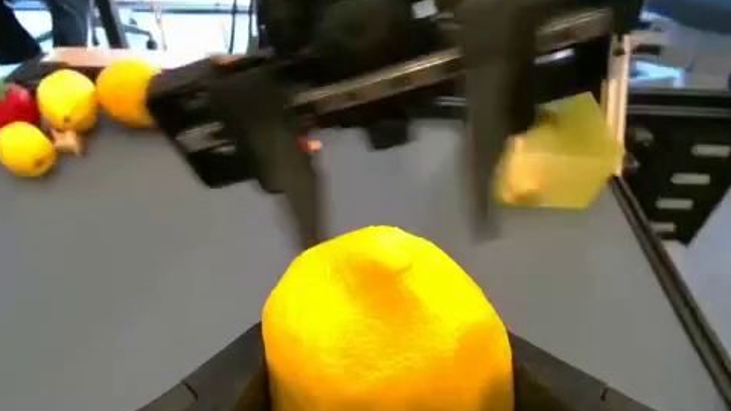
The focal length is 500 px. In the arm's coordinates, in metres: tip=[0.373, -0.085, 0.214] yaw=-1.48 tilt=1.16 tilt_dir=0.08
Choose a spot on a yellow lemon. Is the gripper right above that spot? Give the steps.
Yellow lemon: pixel (387, 369)
Spot straight below the gripper: (381, 347)
Gap right in the picture ≈ -0.002 m
Gap up in the picture ≈ -0.021 m
Picture right, in the arm's axes = (cos(yaw), sin(yaw)) = (cos(-1.48), sin(-1.48)) = (0.091, -0.996)
Picture up, in the arm's axes = (-sin(yaw), cos(yaw)) = (0.996, 0.091)
Move = gap right * picture right + gap up * picture up = -0.002 * (0.091, -0.996) + (-0.021) * (0.996, 0.091) = (-0.021, 0.000) m
Goal = tip + move = (0.373, -0.085) + (-0.021, 0.000) = (0.352, -0.085) m
Length of the move = sqrt((-0.021)^2 + 0.000^2) = 0.021 m
Lined up (within 0.02 m)? 0.021 >= 0.02, so no
